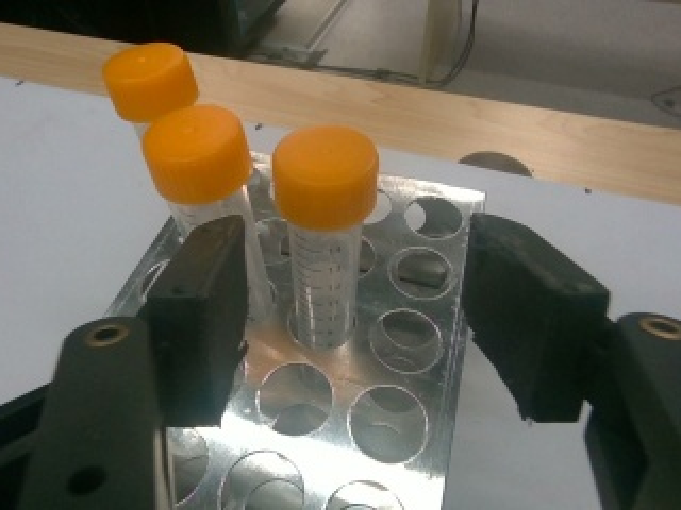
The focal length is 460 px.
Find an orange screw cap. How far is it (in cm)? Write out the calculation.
Location: (150, 79)
Opposite edges: (112, 95), (189, 64)
Size in the image = sqrt((189 - 112)^2 + (95 - 64)^2) = 83 px
True size: about 2.0 cm
Depth = focal length * true size / size in the image = 460 * 2.0 / 83 = 11.1 cm
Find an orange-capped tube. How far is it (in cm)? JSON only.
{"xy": [324, 154], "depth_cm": 8.9}
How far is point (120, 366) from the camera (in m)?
0.064
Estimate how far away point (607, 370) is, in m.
0.069
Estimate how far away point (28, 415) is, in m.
0.063
